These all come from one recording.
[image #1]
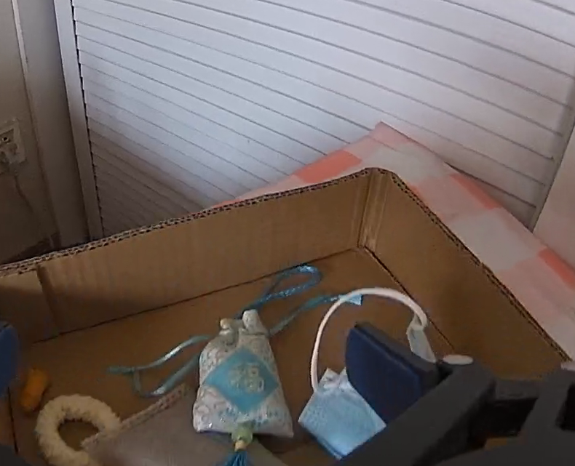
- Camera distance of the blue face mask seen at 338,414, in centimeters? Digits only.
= 24.5
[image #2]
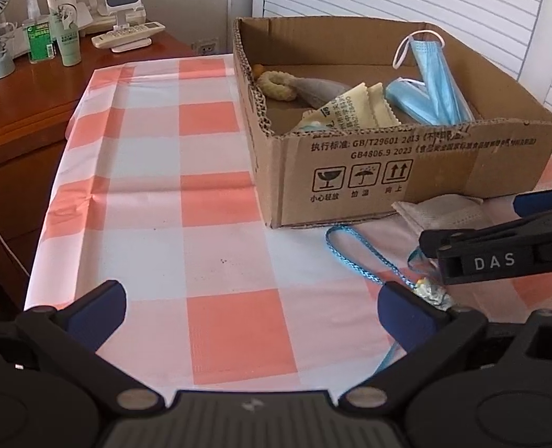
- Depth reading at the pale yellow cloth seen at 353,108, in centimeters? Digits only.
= 30.6
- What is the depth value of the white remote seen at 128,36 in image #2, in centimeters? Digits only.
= 59.7
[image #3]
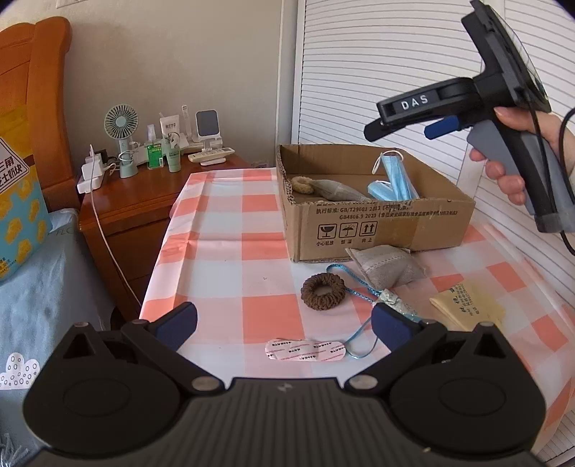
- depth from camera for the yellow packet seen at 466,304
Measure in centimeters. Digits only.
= 24.9
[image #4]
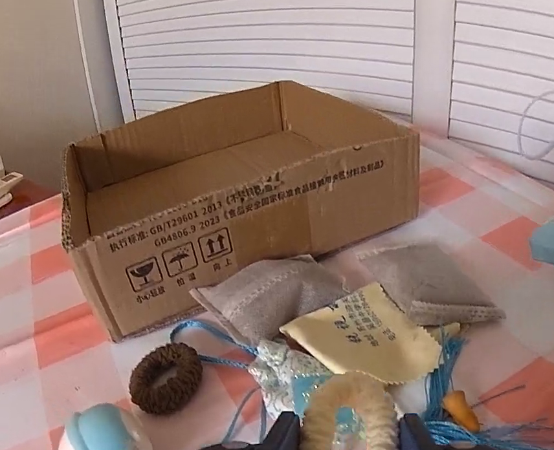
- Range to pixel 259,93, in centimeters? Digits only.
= 53.9
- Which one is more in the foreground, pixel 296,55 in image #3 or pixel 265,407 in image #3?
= pixel 265,407 in image #3
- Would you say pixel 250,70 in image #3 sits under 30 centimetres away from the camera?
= No.
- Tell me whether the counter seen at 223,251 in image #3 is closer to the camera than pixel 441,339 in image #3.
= No.
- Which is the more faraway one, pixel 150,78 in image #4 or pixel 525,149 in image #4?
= pixel 150,78 in image #4
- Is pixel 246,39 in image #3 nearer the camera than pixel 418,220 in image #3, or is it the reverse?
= pixel 418,220 in image #3
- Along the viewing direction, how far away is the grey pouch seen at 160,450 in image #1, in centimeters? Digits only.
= 21.9
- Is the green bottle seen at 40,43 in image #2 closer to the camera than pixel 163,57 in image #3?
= Yes.
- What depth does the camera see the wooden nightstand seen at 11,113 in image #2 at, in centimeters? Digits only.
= 45.4
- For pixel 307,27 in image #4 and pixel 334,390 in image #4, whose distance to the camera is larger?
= pixel 307,27 in image #4
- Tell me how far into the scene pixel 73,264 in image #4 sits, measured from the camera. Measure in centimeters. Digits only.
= 26.6
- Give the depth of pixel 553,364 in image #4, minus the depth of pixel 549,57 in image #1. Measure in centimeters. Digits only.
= -14.7
